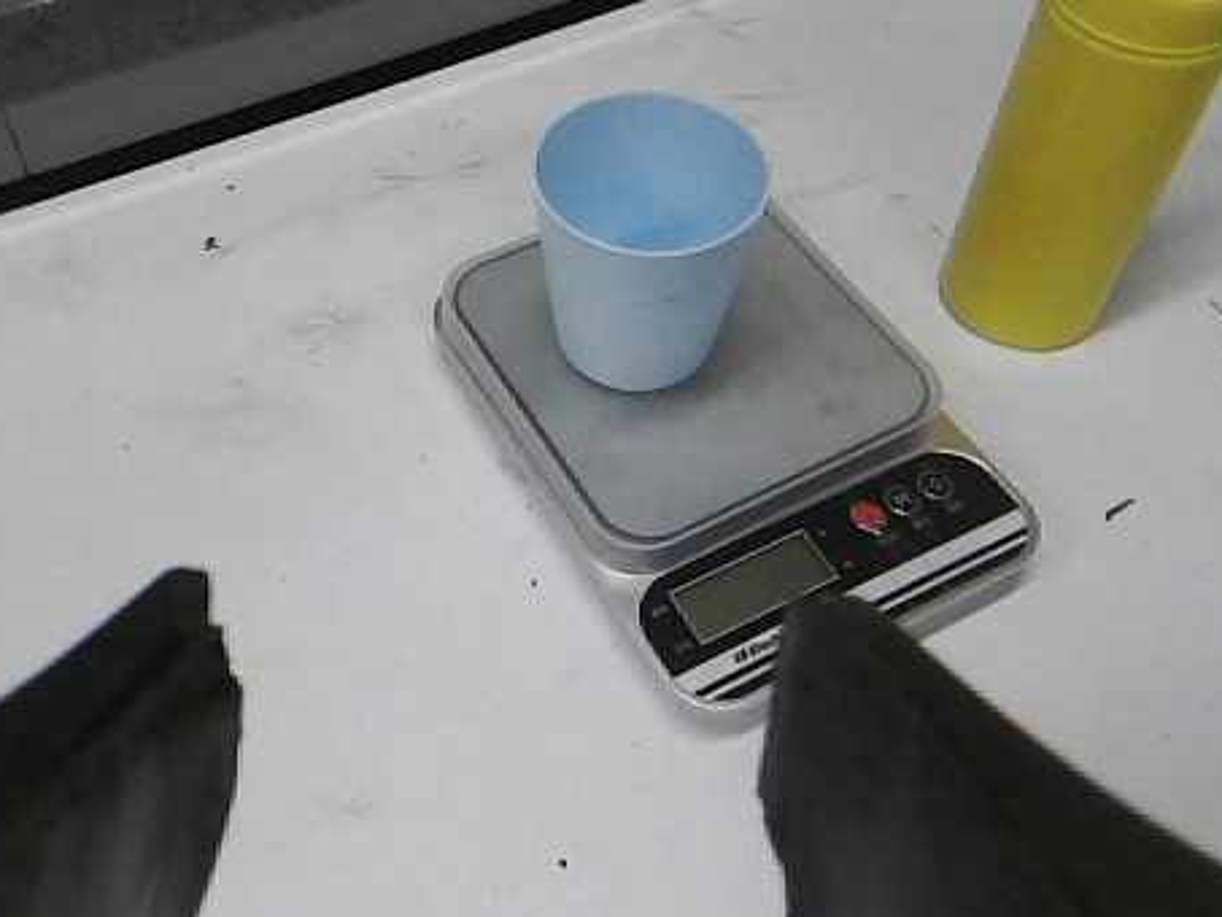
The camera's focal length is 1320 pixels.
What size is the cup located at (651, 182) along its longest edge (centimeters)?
I'd put the cup located at (651, 182) at 10 centimeters.
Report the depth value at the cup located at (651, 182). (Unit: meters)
About 0.45 meters.
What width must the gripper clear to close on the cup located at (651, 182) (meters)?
I'd estimate 0.06 meters.
